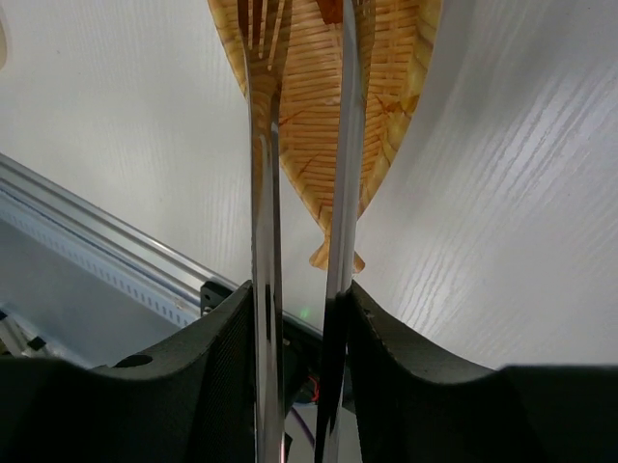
The surface at [536, 178] or the surface at [65, 122]: which one is nearer the camera? -> It's the surface at [536, 178].
please estimate depth for the surface at [435, 321]
A rough figure will do. -> Its depth is about 267mm.
Estimate how far the surface at [108, 246] lies from the surface at [65, 122] in the physical scene. A rough figure will do. -> That's roughly 147mm.
Please estimate how far the surface at [31, 300] lies from the surface at [536, 178]. A rough figure will do. -> About 794mm apart.
Which is the more faraway one, the surface at [108, 246] or the surface at [566, 91]? -> Farther: the surface at [108, 246]
I'd like the distance from the camera to the surface at [31, 300]. A rough figure will do. -> About 671mm.
Say the depth of the surface at [465, 284]. A rough figure will do. -> I'd estimate 237mm.
